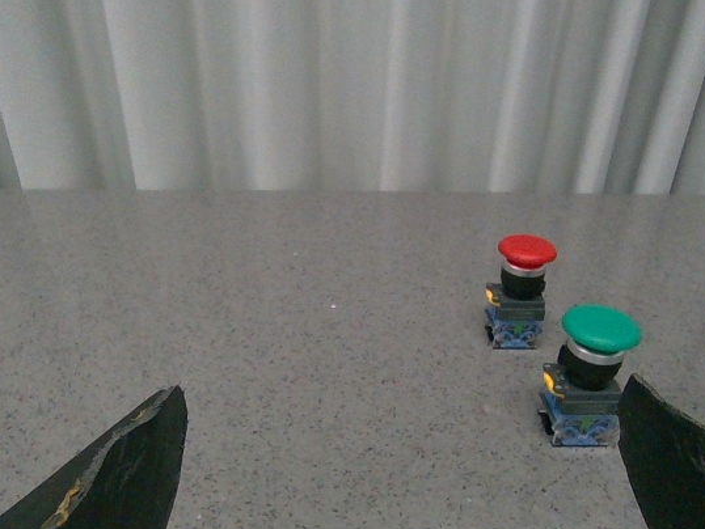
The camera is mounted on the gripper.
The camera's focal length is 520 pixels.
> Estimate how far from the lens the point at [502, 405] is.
31.9 cm
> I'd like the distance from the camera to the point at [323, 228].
57.1 cm
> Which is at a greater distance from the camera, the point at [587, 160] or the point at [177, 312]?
The point at [587, 160]
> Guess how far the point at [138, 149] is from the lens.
64.7 cm
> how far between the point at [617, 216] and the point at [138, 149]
58.1 cm
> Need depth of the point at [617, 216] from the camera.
61.5 cm
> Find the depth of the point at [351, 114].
65.2 cm
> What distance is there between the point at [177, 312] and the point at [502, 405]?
25.3 cm
